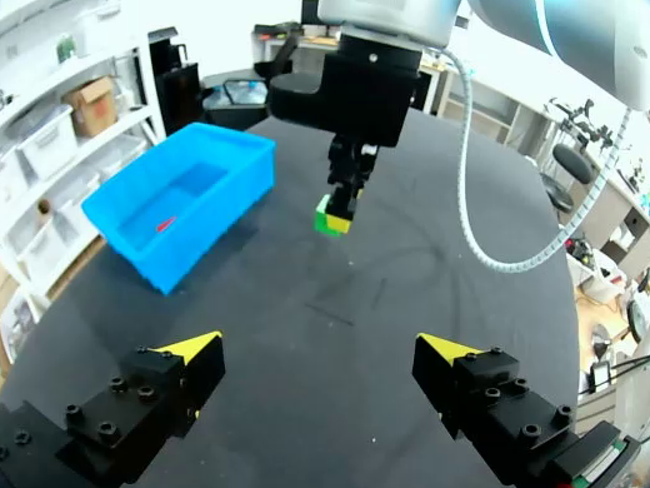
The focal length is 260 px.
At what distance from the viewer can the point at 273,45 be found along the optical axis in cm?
209.3

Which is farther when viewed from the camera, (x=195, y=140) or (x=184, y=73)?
(x=184, y=73)

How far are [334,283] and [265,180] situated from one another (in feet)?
0.565

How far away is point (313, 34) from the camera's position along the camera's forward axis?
2.379 metres

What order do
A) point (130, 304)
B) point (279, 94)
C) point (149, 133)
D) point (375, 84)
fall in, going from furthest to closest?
point (149, 133)
point (130, 304)
point (279, 94)
point (375, 84)

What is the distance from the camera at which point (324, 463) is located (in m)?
0.158

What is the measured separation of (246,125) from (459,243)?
42.95 inches

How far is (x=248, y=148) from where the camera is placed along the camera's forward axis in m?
0.337

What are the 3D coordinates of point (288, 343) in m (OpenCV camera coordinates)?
(-0.033, 0.091, 0.228)

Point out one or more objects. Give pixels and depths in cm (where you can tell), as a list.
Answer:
- red cube (164, 225)
- blue plastic box (176, 202): 33.5 cm

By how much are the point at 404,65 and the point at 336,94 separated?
50 mm

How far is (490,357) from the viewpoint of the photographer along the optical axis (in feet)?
0.239

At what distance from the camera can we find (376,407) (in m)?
0.194

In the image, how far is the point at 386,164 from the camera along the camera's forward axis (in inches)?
17.41

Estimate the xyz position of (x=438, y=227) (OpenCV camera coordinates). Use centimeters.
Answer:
(16.0, -2.3, 34.9)

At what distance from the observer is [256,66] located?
201.1cm

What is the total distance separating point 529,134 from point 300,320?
2939 mm

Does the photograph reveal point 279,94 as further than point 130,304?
No
